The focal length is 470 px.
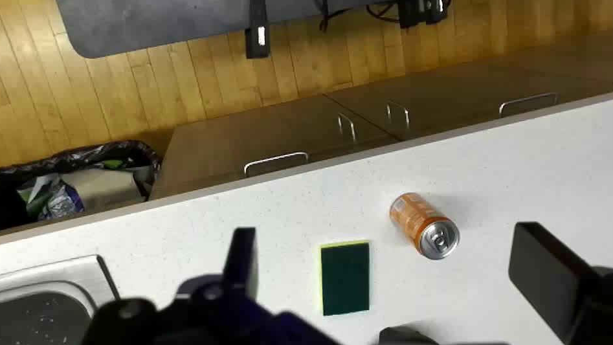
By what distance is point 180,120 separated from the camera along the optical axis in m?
1.45

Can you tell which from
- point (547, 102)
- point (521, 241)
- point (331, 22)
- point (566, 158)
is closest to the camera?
point (521, 241)

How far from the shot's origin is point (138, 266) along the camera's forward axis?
628 mm

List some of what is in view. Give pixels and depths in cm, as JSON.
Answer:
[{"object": "bowl", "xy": [402, 334], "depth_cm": 73.6}]

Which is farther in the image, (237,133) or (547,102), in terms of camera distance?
(237,133)

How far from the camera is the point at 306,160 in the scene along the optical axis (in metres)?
0.78

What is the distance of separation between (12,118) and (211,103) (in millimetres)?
569

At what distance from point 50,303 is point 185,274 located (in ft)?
0.60

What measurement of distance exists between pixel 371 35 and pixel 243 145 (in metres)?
0.70

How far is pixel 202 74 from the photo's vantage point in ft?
4.68

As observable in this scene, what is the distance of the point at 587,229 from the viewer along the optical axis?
2.463ft

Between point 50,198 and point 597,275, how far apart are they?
1.14 metres

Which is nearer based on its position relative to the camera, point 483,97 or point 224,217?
point 224,217

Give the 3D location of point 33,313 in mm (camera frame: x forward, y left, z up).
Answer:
(624, 369, -191)

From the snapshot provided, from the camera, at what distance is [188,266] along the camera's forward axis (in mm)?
640

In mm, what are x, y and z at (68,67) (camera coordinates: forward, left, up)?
(1350, 677, 297)

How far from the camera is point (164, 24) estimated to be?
1.700 ft

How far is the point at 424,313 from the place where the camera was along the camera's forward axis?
0.74 metres
